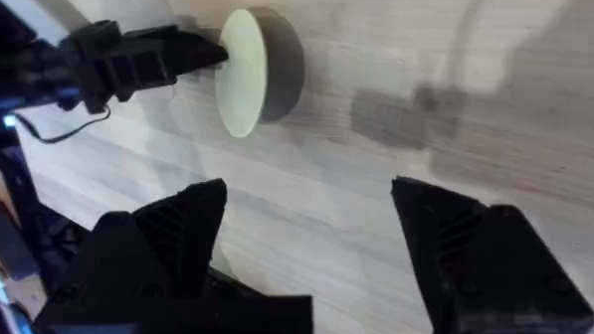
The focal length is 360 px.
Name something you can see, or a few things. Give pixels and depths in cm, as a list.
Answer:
- plate (240, 72): 34.3 cm

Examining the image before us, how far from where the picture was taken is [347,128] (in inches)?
12.82

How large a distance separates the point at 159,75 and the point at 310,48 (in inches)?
5.36

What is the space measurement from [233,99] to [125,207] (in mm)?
361

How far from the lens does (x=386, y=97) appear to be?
0.296 metres

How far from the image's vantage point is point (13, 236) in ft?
3.991

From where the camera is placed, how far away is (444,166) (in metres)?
0.290

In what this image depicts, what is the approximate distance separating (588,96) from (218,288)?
46.5 centimetres

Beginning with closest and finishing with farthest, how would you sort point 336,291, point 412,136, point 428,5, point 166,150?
point 428,5 < point 412,136 < point 336,291 < point 166,150

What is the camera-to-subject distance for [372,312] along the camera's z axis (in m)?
0.394

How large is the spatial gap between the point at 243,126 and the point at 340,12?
0.130 metres

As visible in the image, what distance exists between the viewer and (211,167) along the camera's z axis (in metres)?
0.451

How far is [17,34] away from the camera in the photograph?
333 millimetres

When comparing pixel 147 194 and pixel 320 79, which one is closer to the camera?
pixel 320 79

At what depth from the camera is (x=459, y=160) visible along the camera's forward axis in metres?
0.281

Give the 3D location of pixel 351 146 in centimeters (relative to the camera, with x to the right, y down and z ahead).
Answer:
(5.0, -1.9, 33.0)

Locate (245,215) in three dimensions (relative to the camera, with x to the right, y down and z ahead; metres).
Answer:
(-0.063, 0.059, 0.449)

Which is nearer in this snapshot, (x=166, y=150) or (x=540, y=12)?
(x=540, y=12)
